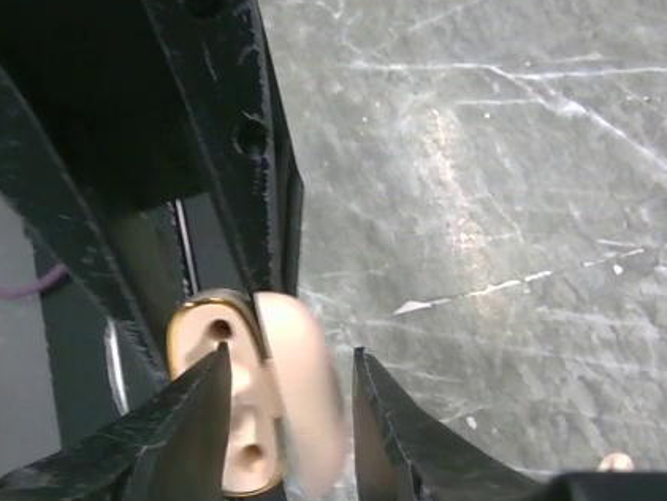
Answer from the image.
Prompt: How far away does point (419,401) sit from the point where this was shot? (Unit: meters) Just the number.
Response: 0.420

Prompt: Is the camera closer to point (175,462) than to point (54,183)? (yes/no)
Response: yes

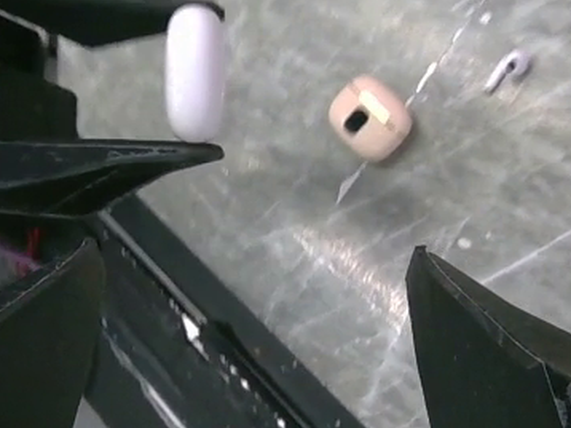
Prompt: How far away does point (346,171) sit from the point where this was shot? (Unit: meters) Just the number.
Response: 0.431

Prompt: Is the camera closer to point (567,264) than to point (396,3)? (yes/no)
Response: yes

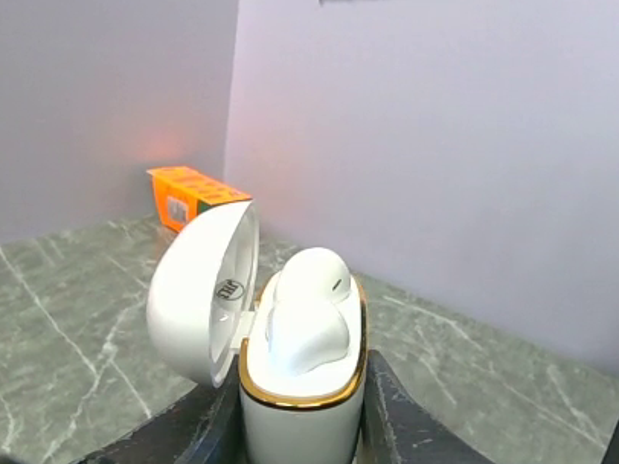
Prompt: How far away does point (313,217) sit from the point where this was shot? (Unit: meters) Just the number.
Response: 0.923

